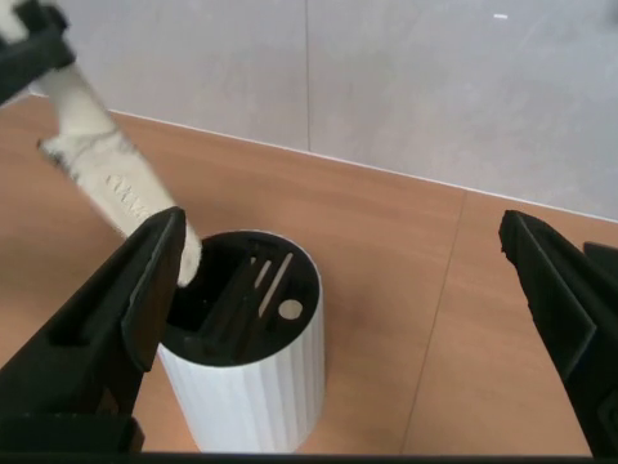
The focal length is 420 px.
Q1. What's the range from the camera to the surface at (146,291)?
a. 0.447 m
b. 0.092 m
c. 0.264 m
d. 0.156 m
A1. b

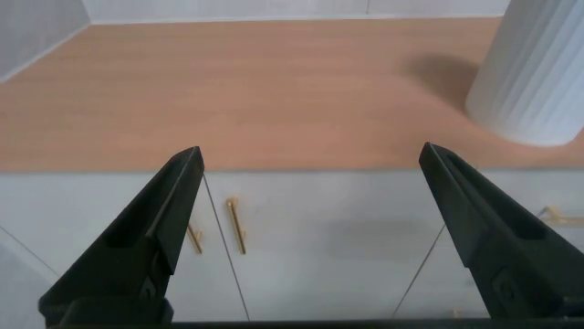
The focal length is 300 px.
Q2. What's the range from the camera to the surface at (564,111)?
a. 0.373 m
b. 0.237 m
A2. a

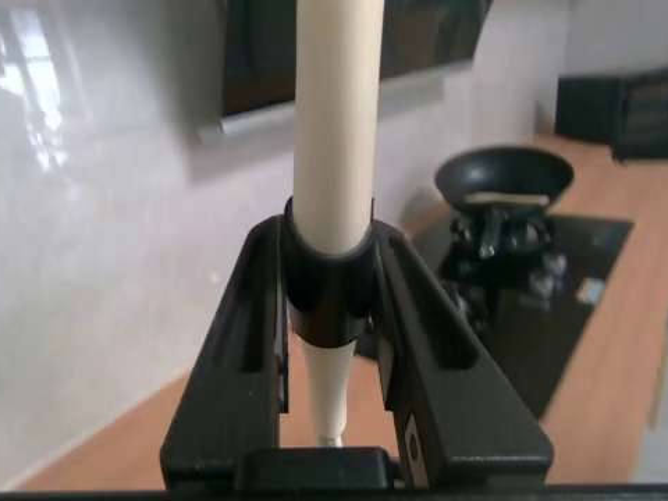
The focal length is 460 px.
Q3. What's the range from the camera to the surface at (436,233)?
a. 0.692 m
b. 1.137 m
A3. b

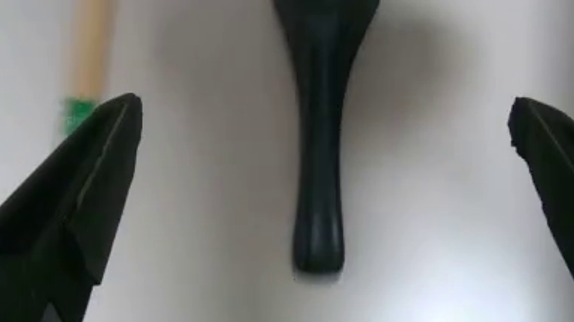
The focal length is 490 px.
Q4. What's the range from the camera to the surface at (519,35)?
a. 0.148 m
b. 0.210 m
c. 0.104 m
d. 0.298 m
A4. b

